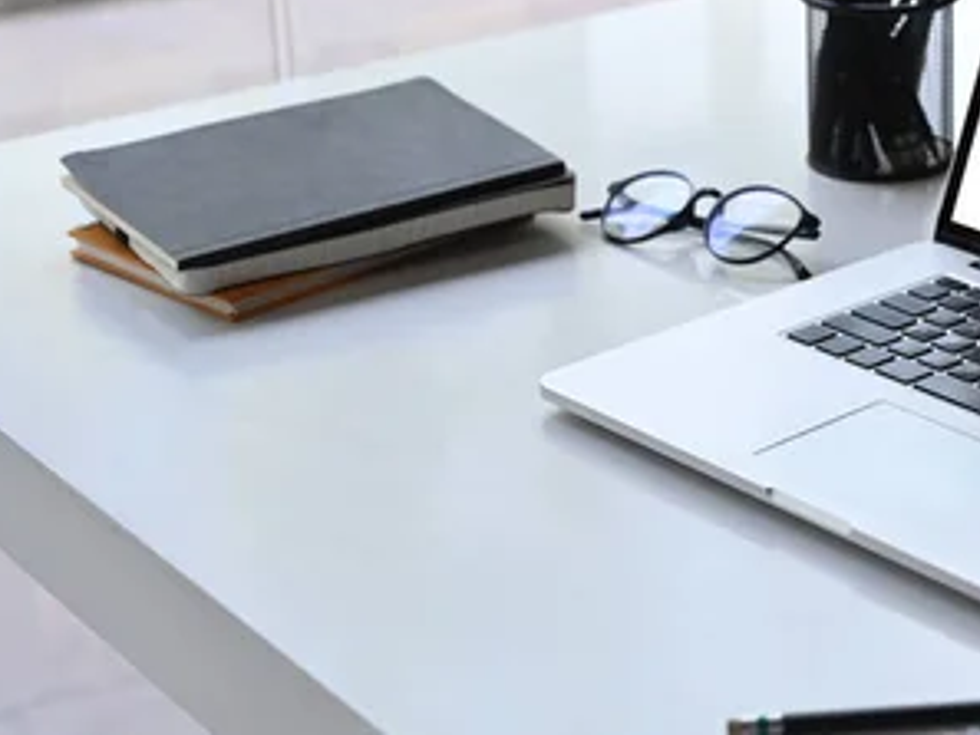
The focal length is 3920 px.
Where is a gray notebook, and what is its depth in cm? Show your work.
Position in the image: (308, 173)
Edge pixels: (90, 199), (559, 159)
Size in pixels = √((559 − 90)² + (199 − 159)²) = 471 px
Real size ≈ 23.4 cm
Distance = focal length × real size ÷ size in pixels = 3920 × 23.4 ÷ 471 = 194.8 cm
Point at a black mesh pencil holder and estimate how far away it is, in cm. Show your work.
Position in the image: (879, 87)
Edge pixels: (876, 4), (885, 179)
Size in pixels = √((885 − 876)² + (179 − 4)²) = 175 px
Real size ≈ 9.0 cm
Distance = focal length × real size ÷ size in pixels = 3920 × 9.0 ÷ 175 = 201.6 cm
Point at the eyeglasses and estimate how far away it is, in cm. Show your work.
Position in the image: (724, 225)
Edge pixels: (582, 212), (819, 235)
Size in pixels = √((819 − 582)² + (235 − 212)²) = 238 px
Real size ≈ 11.9 cm
Distance = focal length × real size ÷ size in pixels = 3920 × 11.9 ÷ 238 = 196.0 cm
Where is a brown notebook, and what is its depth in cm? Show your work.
Position in the image: (226, 298)
Edge pixels: (74, 258), (417, 248)
Size in pixels = √((417 − 74)² + (258 − 248)²) = 343 px
Real size ≈ 16.6 cm
Distance = focal length × real size ÷ size in pixels = 3920 × 16.6 ÷ 343 = 189.7 cm
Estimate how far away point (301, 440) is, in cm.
174.6
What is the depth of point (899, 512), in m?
1.645
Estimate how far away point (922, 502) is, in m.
1.653
